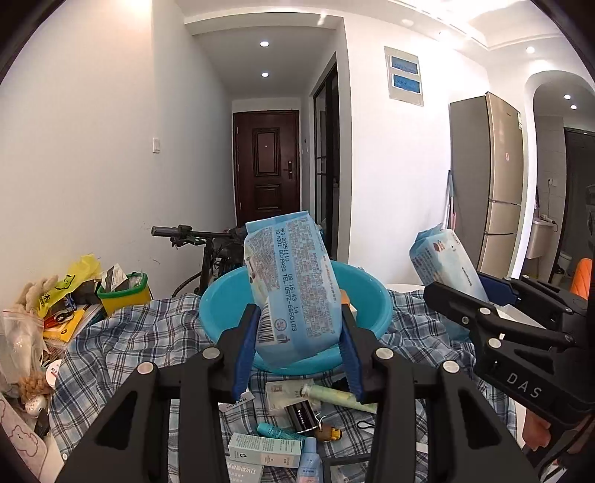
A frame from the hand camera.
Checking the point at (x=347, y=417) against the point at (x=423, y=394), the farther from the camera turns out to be the point at (x=347, y=417).
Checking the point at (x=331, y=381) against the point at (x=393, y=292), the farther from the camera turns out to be the point at (x=393, y=292).
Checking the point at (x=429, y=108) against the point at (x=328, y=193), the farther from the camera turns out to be the point at (x=328, y=193).
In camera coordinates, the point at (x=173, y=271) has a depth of 137.3 centimetres.
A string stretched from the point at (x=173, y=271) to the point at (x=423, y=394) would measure 158.1 centimetres.
